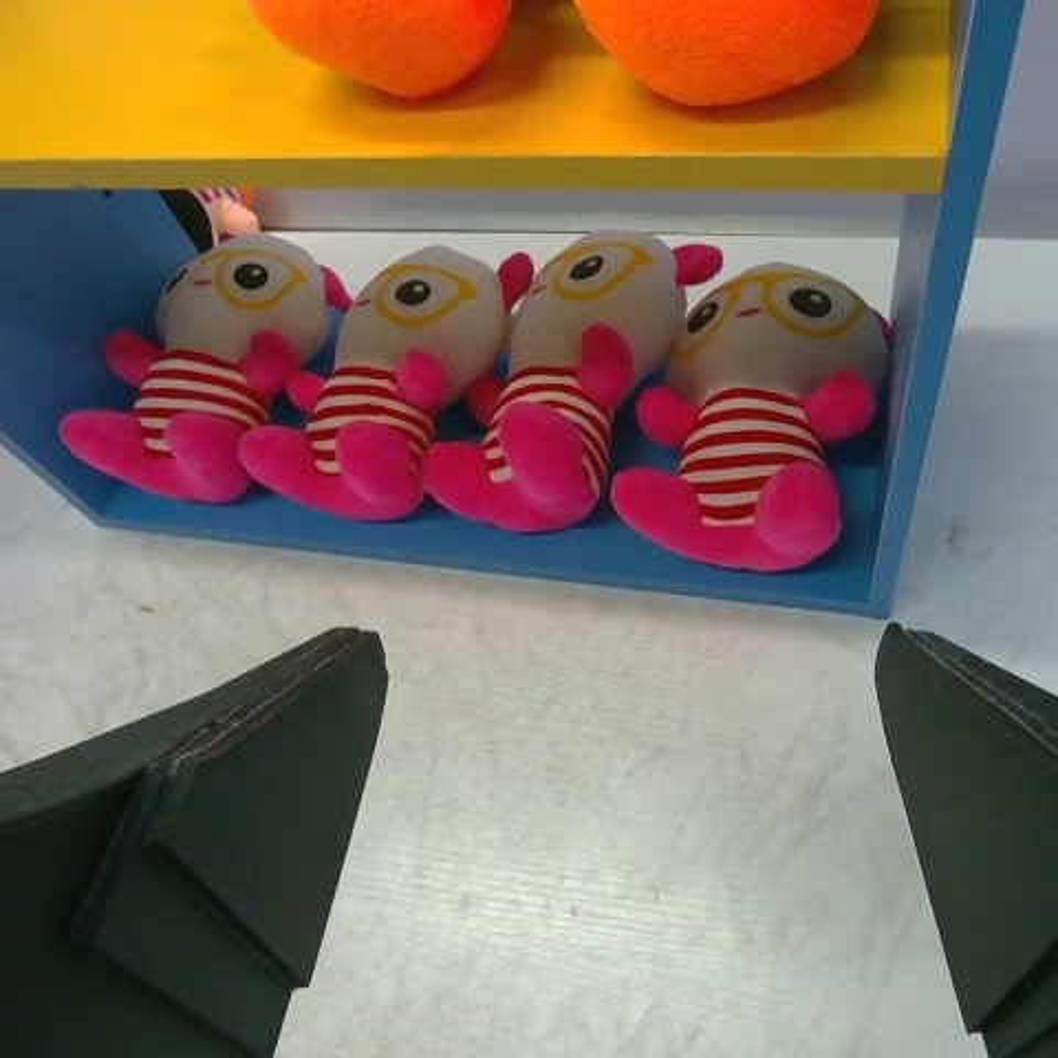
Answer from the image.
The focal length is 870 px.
Determine the physical width of the plush toy at column 779, row 362. Give it in m. A rough figure will do. Answer in JSON.
=> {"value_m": 0.10}
what depth is the plush toy at column 779, row 362 at
Give it in m. A rough figure will do. Answer in JSON.
=> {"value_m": 0.45}
Please estimate the real-world length of the plush toy at column 779, row 362, taking its longest visible dimension. Give it in m. A rough figure will do. Answer in JSON.
=> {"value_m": 0.17}
